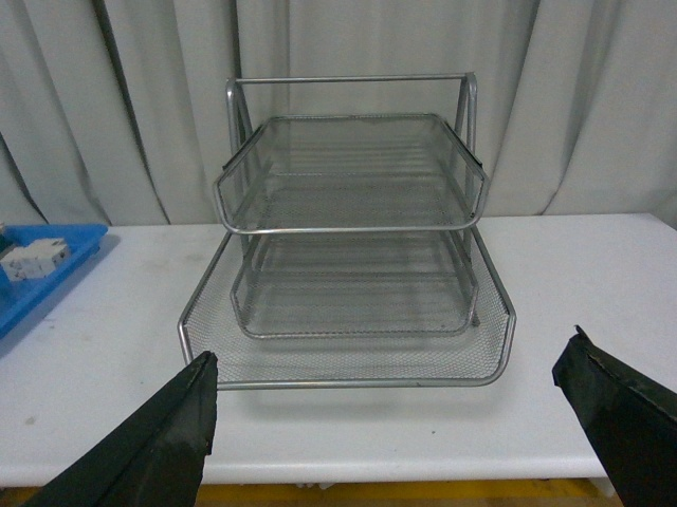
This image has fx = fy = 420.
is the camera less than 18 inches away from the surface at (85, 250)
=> Nope.
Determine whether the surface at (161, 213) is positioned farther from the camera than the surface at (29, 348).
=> Yep.
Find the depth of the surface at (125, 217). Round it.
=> ~29 inches.
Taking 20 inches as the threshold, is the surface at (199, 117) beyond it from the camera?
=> Yep.
